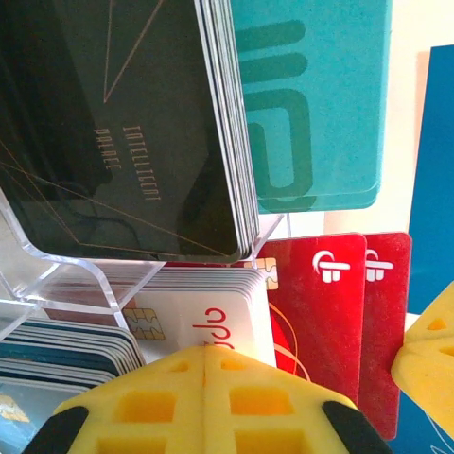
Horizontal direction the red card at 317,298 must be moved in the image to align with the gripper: left.
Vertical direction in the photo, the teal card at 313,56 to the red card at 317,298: down.
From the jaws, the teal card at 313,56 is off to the right as seen in the photo.
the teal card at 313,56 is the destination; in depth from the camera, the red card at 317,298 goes closer
